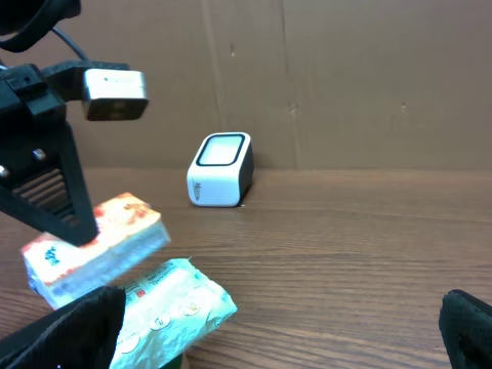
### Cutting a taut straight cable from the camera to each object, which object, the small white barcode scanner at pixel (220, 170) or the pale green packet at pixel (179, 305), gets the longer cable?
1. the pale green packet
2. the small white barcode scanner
2

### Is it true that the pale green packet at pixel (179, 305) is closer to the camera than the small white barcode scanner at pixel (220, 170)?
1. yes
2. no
1

